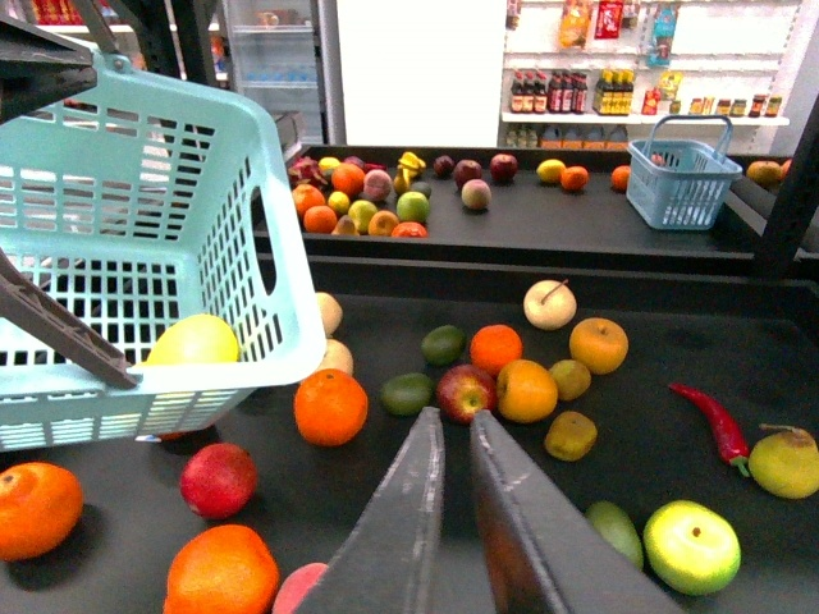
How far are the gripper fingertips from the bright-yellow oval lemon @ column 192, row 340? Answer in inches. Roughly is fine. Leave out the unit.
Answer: 15
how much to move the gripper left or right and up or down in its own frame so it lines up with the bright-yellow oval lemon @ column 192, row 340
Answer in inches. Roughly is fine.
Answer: 7 left and 6 down
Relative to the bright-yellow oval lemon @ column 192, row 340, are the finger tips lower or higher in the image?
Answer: lower
